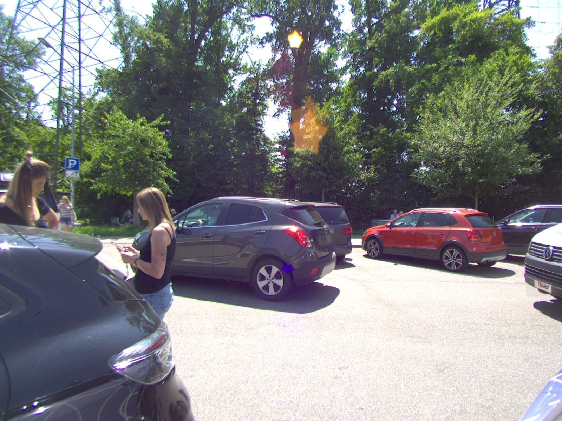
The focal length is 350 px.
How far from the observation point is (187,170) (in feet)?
87.5

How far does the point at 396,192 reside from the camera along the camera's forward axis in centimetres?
2492

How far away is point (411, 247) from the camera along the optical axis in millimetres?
9243

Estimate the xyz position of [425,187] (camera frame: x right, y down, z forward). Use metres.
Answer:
(9.57, -1.46, 23.09)

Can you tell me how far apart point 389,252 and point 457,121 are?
1100 cm

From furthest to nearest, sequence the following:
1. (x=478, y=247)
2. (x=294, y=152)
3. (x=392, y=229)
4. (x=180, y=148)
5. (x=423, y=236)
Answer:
(x=180, y=148)
(x=294, y=152)
(x=392, y=229)
(x=423, y=236)
(x=478, y=247)

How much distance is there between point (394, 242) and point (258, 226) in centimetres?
533

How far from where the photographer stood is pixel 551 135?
19.9 metres

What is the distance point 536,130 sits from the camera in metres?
21.1

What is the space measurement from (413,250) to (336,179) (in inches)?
365

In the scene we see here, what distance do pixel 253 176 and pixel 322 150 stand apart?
34.9 ft

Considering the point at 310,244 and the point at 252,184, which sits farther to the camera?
the point at 252,184

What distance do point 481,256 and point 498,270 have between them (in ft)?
3.13

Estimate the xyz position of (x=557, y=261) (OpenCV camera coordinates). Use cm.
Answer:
(382, 68, 479)

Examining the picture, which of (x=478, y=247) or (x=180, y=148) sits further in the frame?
(x=180, y=148)

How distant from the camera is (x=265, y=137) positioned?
26.3m

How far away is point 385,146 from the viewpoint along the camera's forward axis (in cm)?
2486

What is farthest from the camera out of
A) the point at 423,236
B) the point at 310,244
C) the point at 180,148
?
the point at 180,148

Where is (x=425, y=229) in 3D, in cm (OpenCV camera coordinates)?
(371, 47, 895)

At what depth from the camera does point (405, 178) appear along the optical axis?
943 inches

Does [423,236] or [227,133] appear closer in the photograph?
[423,236]

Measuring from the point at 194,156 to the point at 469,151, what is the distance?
60.8 ft

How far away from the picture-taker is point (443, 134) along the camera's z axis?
18.4 metres
